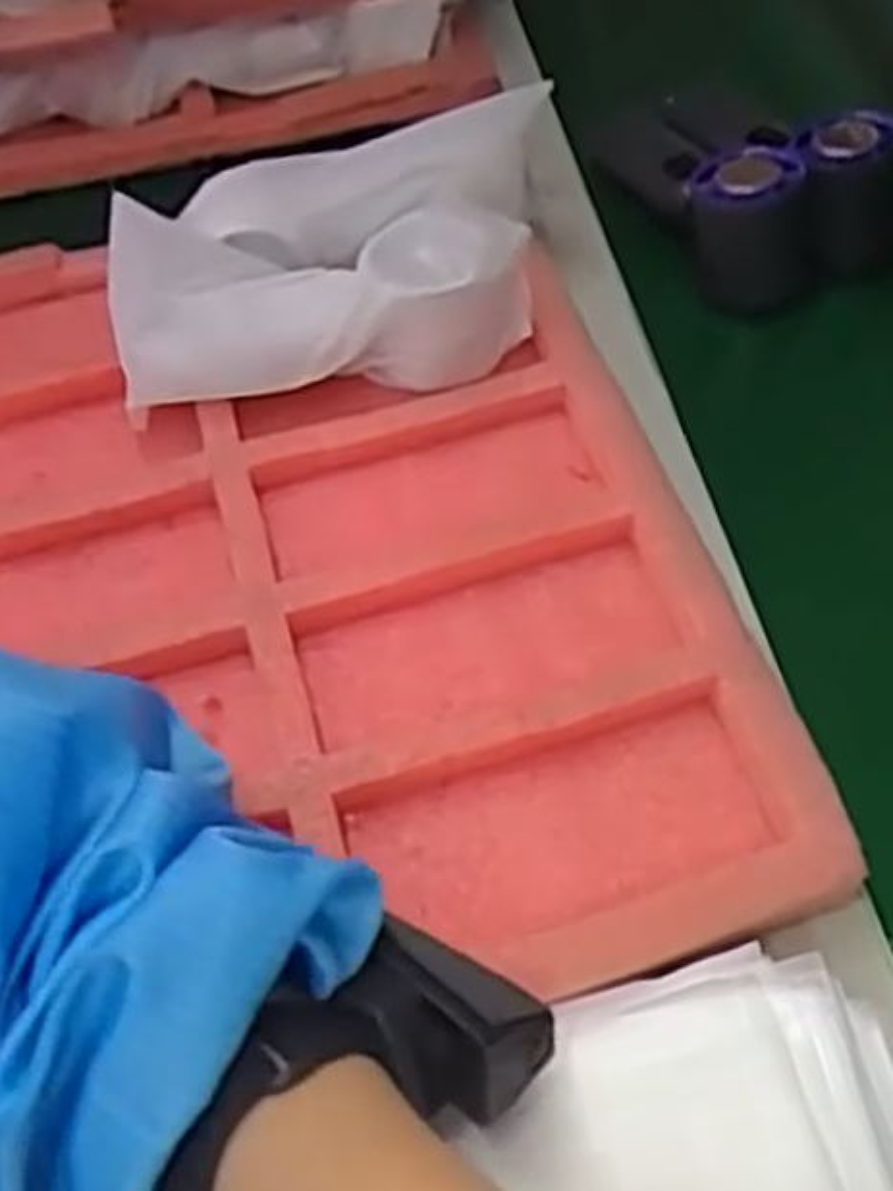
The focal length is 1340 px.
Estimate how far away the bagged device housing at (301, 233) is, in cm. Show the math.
Endpoints: (113, 334), (529, 224)
True span ~ 19.3 cm
Span in pixels = sqrt((529 - 113)**2 + (334 - 224)**2) = 430 px
Distance from the camera = focal length * true span / span in pixels = 1340 * 19.3 / 430 = 60.1 cm
